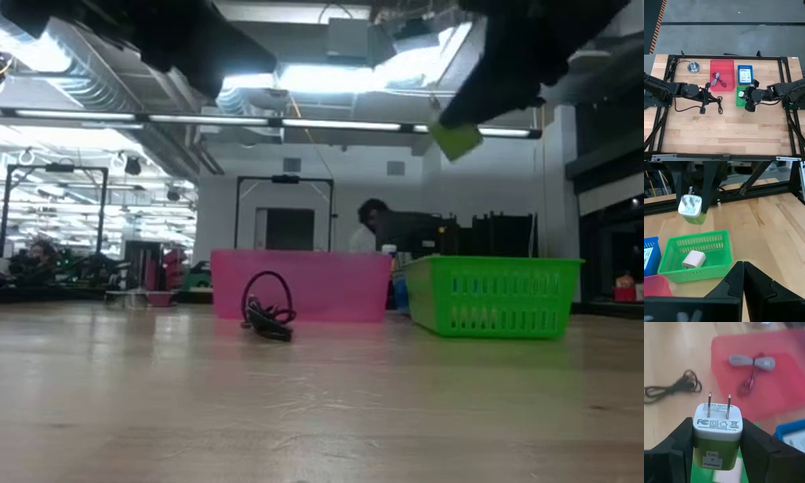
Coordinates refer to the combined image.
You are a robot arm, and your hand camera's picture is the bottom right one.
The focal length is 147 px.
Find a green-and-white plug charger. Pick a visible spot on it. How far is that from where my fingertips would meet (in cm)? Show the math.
Where the fingertips would meet: pixel (718, 427), depth ≈ 10.9 cm
Green-and-white plug charger: pixel (716, 439), depth ≈ 9.1 cm
Forward = object depth − fingertip depth = 9.1 − 10.9 = -1.8 cm
Right of the fingertips ≈ -0.3 cm
Down from the fingertips ≈ 0.4 cm
Distance = √(forward² + right² + down²) = √((-1.8)² + (-0.3)² + 0.4²) = 1.9 cm
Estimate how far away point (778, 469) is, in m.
0.06
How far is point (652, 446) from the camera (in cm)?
25.9
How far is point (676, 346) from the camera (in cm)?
37.7
